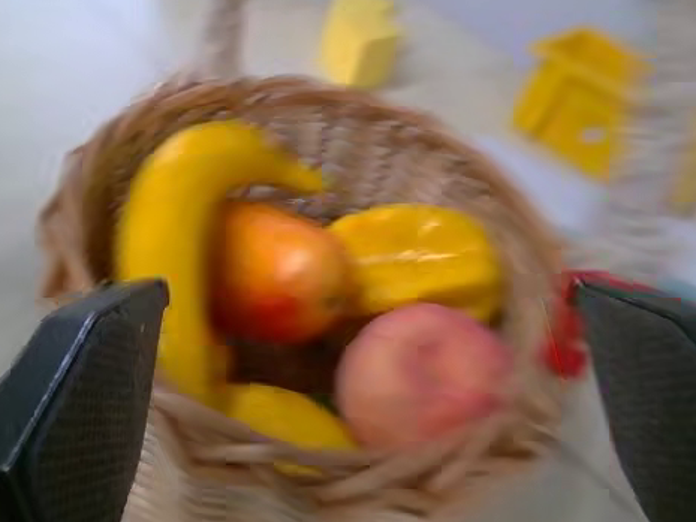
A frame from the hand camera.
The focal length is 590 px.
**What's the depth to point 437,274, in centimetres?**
24.6

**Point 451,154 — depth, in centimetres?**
27.7

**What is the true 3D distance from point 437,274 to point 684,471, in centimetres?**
17.4

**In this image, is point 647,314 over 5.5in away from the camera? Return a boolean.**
False

